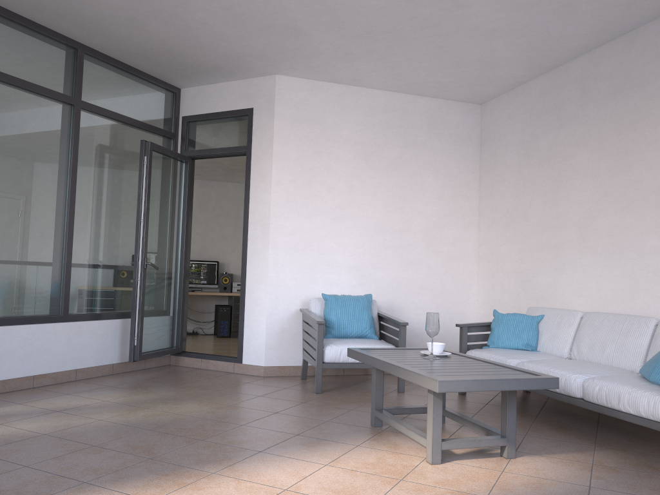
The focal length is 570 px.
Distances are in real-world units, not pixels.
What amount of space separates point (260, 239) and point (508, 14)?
2.87 metres

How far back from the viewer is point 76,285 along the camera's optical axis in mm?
4939

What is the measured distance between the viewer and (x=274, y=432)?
3.48 meters

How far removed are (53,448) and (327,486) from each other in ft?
4.95

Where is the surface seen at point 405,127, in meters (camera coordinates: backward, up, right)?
(-5.95, 1.24, 0.78)

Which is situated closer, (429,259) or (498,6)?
(498,6)

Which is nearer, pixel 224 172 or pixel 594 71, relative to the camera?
pixel 594 71

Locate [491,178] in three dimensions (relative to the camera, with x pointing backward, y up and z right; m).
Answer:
(-5.99, 0.72, 1.69)

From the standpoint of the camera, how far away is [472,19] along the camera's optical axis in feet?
13.9

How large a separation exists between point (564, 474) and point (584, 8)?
3.10m

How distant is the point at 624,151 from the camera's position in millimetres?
4348

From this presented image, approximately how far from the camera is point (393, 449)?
3.21 m

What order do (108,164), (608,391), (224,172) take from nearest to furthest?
(608,391) → (108,164) → (224,172)

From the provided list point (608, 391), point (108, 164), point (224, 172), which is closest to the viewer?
point (608, 391)

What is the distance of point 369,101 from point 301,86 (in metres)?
0.73

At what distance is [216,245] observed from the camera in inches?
397

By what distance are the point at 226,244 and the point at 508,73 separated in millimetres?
6164

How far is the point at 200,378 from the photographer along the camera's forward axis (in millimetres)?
5179

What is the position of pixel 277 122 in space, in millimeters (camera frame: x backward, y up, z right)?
(-5519, 1204, -507)

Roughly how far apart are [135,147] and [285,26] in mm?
2026

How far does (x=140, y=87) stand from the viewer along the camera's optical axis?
559 centimetres

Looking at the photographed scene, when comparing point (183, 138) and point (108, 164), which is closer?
point (108, 164)

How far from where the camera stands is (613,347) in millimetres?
3973
